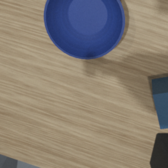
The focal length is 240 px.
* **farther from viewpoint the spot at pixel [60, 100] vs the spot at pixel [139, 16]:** spot at pixel [60, 100]
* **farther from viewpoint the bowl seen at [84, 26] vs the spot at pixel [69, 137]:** spot at pixel [69, 137]
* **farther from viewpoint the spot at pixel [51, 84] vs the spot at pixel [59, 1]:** spot at pixel [51, 84]
